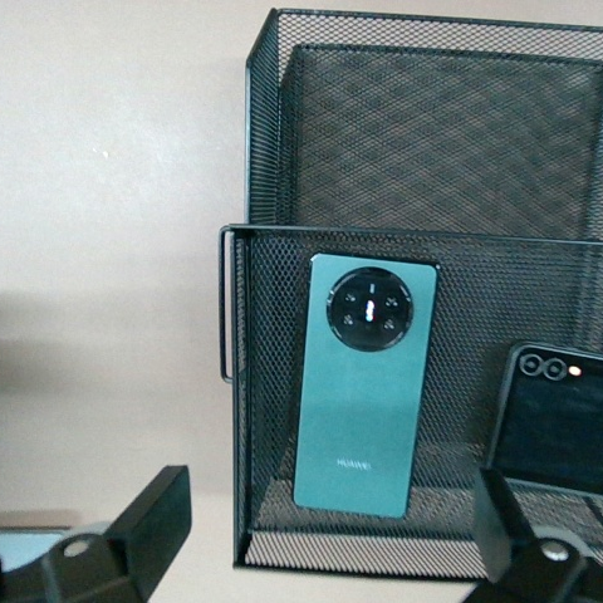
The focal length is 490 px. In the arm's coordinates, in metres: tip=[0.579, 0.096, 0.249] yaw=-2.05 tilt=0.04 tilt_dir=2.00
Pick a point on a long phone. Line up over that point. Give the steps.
Long phone: pixel (366, 385)
Where the gripper would land: (352, 381)
Gap right in the image ~ 0.008 m
Gap up in the image ~ -0.002 m
Image right, in the arm's axes = (cos(yaw), sin(yaw)) = (cos(-2.05), sin(-2.05)) = (-0.461, -0.887)
Image up, in the arm's axes = (-sin(yaw), cos(yaw)) = (0.887, -0.461)
Move = gap right * image right + gap up * image up = 0.008 * (-0.461, -0.887) + (-0.002) * (0.887, -0.461) = (-0.005, -0.006) m
Goal = tip + move = (0.579, 0.096) + (-0.005, -0.006) = (0.574, 0.090) m
Distance to move = sqrt((-0.005)**2 + (-0.006)**2) = 0.008 m
Lined up already (within 0.02 m)? 0.008 < 0.02, so yes
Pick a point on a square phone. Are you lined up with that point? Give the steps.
Square phone: pixel (562, 417)
Where the gripper would land: (352, 381)
Gap right in the image ~ 0.118 m
Gap up in the image ~ -0.023 m
Image right, in the arm's axes = (cos(yaw), sin(yaw)) = (cos(-2.05), sin(-2.05)) = (-0.461, -0.887)
Image up, in the arm's axes = (-sin(yaw), cos(yaw)) = (0.887, -0.461)
Move = gap right * image right + gap up * image up = 0.118 * (-0.461, -0.887) + (-0.023) * (0.887, -0.461) = (-0.075, -0.094) m
Goal = tip + move = (0.579, 0.096) + (-0.075, -0.094) = (0.504, 0.002) m
Distance to move = sqrt((-0.075)**2 + (-0.094)**2) = 0.120 m
Lined up (within 0.02 m)? 0.120 >= 0.02, so no
